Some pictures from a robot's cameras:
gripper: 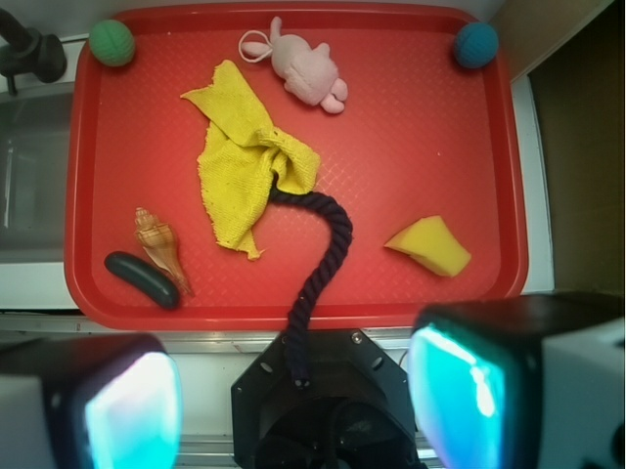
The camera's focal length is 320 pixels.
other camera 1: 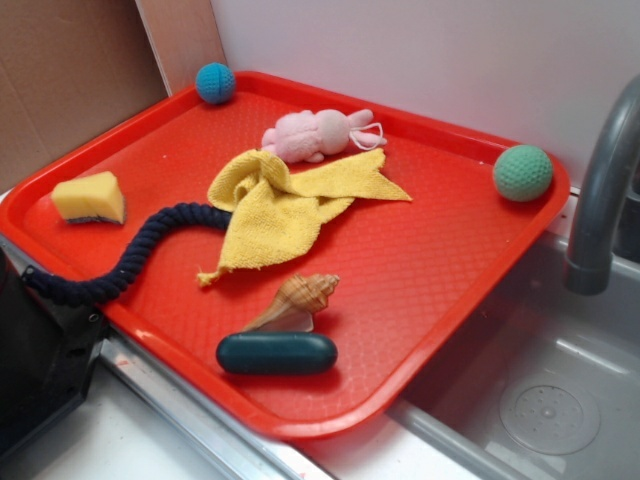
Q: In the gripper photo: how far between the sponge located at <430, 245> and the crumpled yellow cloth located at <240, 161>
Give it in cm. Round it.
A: 17
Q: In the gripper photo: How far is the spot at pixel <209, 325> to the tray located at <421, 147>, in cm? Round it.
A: 24
